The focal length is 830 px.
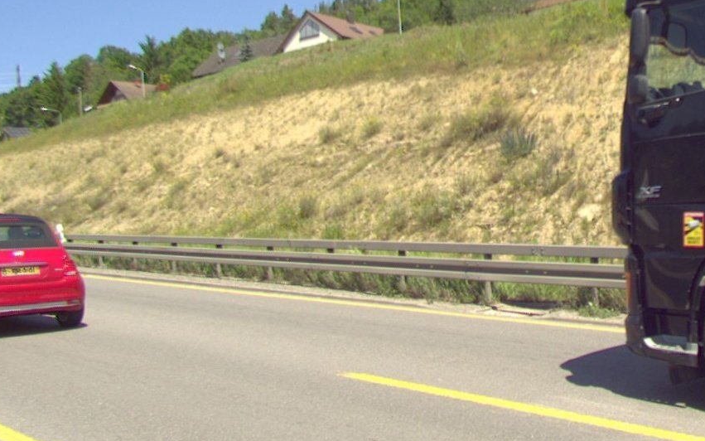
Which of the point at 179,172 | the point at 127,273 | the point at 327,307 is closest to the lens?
the point at 127,273

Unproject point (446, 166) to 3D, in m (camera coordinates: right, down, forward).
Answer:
(2.58, -1.44, 22.65)

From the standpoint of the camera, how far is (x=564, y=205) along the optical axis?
17478mm

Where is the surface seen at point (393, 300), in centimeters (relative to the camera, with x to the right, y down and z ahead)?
(68, 125, 1351)

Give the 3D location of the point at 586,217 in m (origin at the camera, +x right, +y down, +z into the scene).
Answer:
(4.80, -0.05, 16.54)

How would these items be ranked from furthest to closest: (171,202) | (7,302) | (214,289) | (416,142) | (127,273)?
1. (171,202)
2. (416,142)
3. (214,289)
4. (127,273)
5. (7,302)

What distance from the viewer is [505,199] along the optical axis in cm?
1906

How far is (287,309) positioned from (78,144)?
140 feet

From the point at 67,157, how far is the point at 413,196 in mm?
34252

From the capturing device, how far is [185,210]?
30.7 metres

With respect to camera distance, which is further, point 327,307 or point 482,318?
point 327,307

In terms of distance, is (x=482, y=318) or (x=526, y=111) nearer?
(x=482, y=318)

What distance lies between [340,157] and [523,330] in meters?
18.3

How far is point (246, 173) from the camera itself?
3120cm

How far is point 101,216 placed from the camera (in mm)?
35516

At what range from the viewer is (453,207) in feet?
64.6

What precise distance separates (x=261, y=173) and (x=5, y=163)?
1402 inches

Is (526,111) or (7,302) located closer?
(7,302)

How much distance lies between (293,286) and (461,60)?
15.7 m

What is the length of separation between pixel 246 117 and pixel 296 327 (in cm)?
2876

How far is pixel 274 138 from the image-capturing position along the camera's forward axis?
111 feet

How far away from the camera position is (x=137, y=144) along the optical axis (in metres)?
44.5

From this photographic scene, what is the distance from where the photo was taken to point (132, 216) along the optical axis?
33.3m
